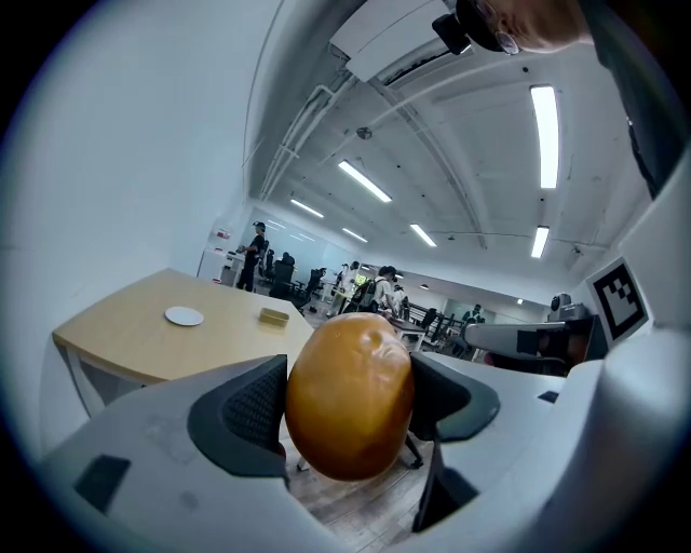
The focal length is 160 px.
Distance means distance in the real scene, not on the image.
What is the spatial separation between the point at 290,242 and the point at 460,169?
4.86 metres

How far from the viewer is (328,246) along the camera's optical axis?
5.73 meters

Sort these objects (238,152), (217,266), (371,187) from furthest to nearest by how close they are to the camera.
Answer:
(371,187) > (217,266) > (238,152)

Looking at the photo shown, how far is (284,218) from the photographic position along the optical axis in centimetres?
498.1

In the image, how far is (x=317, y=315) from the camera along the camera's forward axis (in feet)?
12.06

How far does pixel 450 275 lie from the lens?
183.00 inches

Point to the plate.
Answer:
(185, 314)

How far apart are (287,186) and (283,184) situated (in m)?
0.16

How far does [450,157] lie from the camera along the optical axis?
6.319 feet

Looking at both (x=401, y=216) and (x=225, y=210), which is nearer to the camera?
(x=225, y=210)

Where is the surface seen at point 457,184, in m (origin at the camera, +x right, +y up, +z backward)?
(1.899, 1.618, -2.301)

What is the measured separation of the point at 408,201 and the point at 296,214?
11.566ft

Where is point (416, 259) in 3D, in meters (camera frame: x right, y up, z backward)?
(2.351, 0.600, -5.355)

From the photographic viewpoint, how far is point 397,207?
4.33 meters

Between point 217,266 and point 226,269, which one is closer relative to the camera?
point 217,266

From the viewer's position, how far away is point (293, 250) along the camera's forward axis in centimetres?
520.8

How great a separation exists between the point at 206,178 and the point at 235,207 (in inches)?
98.50

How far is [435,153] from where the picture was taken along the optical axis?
193.9 centimetres
